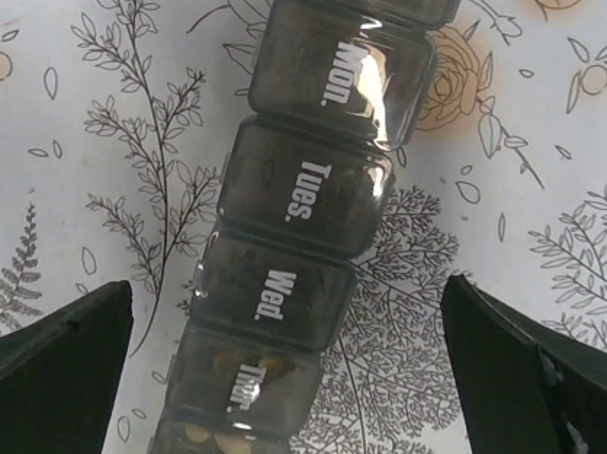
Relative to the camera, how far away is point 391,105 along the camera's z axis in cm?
13.2

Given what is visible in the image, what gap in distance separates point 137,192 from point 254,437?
77 mm

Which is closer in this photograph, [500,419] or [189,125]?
[500,419]

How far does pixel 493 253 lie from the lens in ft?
0.55

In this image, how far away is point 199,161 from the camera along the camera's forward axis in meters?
0.16

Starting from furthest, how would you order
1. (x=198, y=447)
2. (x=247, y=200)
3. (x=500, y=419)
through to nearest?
(x=198, y=447) > (x=247, y=200) > (x=500, y=419)

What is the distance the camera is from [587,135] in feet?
0.52

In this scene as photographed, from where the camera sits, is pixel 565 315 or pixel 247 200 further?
pixel 565 315

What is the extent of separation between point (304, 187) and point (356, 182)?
0.041 ft

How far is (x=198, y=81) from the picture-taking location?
0.493 ft

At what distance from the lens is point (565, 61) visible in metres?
0.15

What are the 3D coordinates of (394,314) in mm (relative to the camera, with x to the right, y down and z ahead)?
(27, 26, 174)

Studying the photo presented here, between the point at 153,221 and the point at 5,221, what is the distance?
0.04 meters

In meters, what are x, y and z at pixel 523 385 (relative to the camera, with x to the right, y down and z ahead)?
(0.038, 0.027, 0.100)

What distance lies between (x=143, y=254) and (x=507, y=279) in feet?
0.35

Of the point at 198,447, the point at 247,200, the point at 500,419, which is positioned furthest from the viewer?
the point at 198,447

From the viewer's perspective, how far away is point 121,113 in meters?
0.15

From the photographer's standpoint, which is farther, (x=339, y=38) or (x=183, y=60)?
(x=183, y=60)

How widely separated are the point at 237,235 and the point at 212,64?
0.05 meters

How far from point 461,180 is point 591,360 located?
0.08 meters

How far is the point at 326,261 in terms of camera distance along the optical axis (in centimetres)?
14.4

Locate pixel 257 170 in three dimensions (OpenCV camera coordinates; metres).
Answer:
(-0.011, -0.013, 0.135)

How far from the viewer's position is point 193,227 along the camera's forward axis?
164mm
